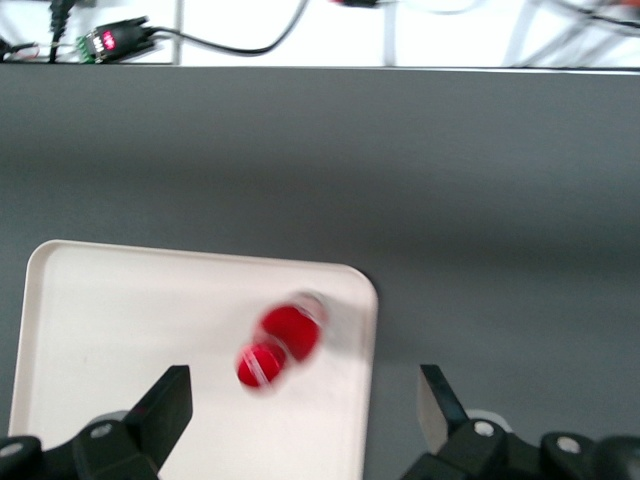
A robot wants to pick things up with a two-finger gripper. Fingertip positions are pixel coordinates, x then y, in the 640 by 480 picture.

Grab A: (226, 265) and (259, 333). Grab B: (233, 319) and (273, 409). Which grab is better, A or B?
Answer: B

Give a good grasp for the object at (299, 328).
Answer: [[251, 319], [305, 367]]

